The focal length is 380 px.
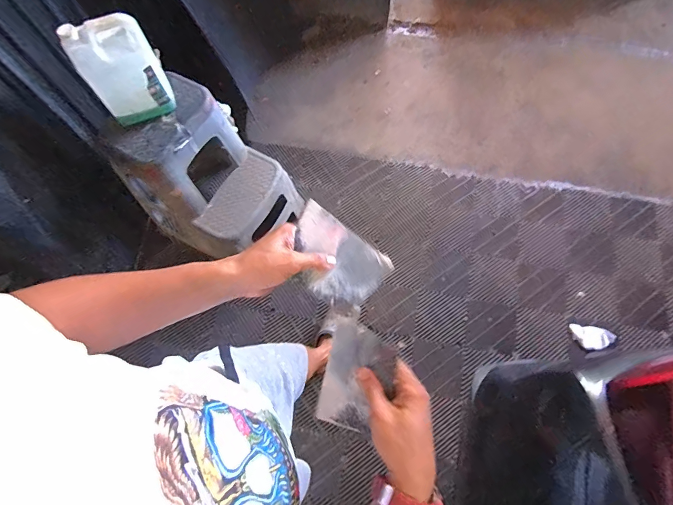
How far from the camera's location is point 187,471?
29.3 cm

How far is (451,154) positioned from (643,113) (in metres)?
1.112

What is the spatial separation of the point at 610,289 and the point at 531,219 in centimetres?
42.6

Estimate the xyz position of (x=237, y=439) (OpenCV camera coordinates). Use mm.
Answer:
(-105, 199, 408)

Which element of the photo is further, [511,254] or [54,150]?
[511,254]

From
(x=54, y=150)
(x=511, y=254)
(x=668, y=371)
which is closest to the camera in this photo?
(x=668, y=371)

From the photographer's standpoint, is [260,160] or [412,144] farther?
[412,144]

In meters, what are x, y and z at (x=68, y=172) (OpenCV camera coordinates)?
(-0.824, -0.246, 1.191)

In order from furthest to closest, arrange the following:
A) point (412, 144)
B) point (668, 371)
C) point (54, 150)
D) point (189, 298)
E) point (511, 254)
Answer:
point (412, 144) → point (511, 254) → point (54, 150) → point (668, 371) → point (189, 298)

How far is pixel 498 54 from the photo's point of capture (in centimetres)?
186.3

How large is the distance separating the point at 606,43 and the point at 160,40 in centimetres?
228.5

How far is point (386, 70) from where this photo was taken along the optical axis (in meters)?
1.998

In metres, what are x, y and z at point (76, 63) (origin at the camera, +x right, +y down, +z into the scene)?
(-0.651, -0.474, 0.972)

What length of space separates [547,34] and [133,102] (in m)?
2.141

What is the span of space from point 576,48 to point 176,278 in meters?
2.472

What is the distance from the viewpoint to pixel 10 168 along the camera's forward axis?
3.605ft

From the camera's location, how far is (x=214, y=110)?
124.3 centimetres

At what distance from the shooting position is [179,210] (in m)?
1.315

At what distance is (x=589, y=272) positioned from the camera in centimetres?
160.4

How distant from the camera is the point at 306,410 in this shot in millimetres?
1424

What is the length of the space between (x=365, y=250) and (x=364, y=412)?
210 millimetres

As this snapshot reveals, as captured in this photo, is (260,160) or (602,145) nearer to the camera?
(260,160)

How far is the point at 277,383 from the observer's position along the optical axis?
2.562 feet
